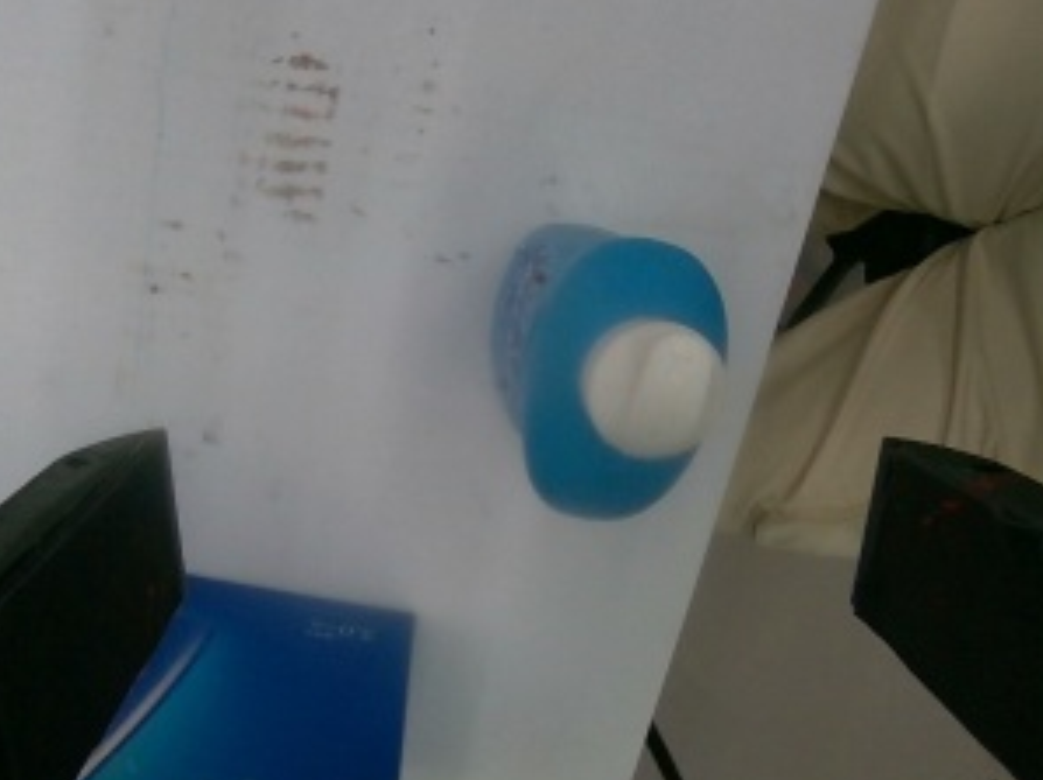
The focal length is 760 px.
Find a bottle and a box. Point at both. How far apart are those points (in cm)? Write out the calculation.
Bottle: at (607, 369), depth ~ 17.9 cm
Box: at (257, 729), depth ~ 29.4 cm
Difference in the image plane ~ 17.3 cm
Depth difference = 29.4 - 17.9 = 11.5 cm
Total distance = sqrt(difference in the image plane**2 + depth difference**2) = sqrt(17.3**2 + 11.5**2) = 20.8 cm
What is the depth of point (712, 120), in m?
0.346
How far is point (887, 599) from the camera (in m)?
0.092
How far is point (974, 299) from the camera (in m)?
0.489
